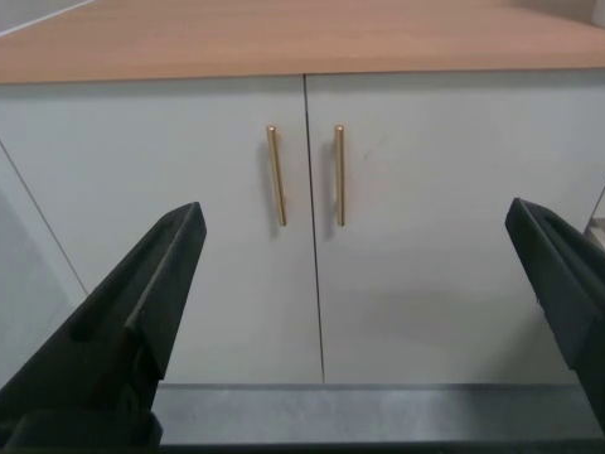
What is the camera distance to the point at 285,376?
0.855 m

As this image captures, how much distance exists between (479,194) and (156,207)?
45.1 centimetres

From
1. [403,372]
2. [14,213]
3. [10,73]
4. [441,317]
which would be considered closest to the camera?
[10,73]

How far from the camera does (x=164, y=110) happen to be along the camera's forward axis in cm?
49.7

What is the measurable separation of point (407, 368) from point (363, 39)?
631mm

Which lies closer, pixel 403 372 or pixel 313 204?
pixel 313 204

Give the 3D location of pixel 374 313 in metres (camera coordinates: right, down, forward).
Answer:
(0.128, 0.153, 0.724)

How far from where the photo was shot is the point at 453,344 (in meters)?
0.779

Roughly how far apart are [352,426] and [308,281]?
1.392 feet

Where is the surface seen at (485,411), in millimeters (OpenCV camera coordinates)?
(412, 416, 895)

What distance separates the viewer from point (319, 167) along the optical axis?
54.0 cm

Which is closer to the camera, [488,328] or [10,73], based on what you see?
[10,73]

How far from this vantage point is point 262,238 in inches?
24.48

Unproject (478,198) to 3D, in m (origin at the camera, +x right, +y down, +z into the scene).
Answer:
(0.244, -0.040, 0.561)

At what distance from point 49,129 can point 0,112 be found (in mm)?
56

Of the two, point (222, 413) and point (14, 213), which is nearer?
point (14, 213)

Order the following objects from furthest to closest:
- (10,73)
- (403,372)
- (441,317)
(403,372) > (441,317) > (10,73)

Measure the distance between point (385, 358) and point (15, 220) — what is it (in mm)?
668

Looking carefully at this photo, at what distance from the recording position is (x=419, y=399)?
0.931 metres

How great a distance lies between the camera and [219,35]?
1.806 ft

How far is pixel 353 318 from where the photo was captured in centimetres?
73.3

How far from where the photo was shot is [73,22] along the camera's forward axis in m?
0.646

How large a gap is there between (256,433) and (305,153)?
670 mm
